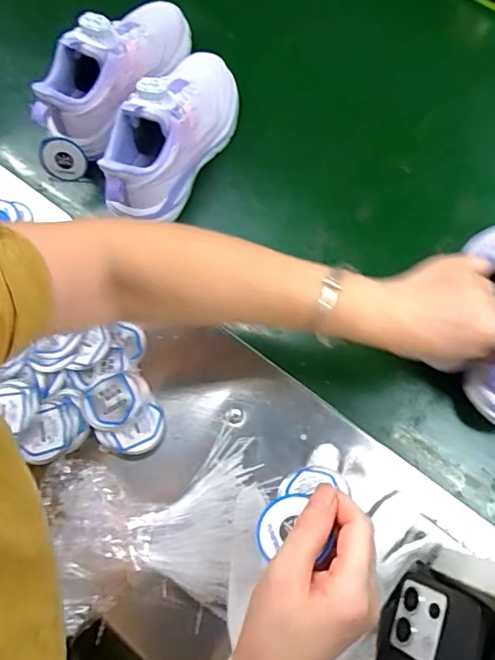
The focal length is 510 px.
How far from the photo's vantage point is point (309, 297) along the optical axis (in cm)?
37.3

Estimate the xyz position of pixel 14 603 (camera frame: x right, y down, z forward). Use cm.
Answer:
(-14.3, 16.8, 34.1)

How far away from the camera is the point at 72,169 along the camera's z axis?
0.539 m

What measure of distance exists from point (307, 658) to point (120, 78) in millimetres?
507

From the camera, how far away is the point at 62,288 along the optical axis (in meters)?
0.338

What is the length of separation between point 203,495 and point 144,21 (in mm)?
484

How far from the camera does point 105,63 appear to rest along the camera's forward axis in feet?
1.600

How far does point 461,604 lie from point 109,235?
0.350m

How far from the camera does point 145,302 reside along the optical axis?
36.3 centimetres

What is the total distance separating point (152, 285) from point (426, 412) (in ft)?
0.941

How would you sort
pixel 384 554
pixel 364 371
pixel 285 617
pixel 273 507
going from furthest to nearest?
pixel 364 371 → pixel 384 554 → pixel 273 507 → pixel 285 617

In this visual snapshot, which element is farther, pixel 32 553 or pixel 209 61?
pixel 209 61

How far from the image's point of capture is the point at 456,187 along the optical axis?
0.545 m

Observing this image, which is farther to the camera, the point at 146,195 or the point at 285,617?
the point at 146,195

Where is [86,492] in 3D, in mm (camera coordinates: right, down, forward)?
(-124, 124, 418)

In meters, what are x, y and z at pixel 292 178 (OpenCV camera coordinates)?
(0.049, -0.164, 0.542)

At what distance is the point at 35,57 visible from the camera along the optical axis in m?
0.588

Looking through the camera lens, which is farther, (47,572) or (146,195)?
(146,195)

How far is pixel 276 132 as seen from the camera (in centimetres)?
54.1

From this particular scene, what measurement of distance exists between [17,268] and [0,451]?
109 mm

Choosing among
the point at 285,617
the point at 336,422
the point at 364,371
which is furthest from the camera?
the point at 364,371

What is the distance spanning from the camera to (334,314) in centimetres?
37.8

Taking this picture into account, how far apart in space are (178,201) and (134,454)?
246mm
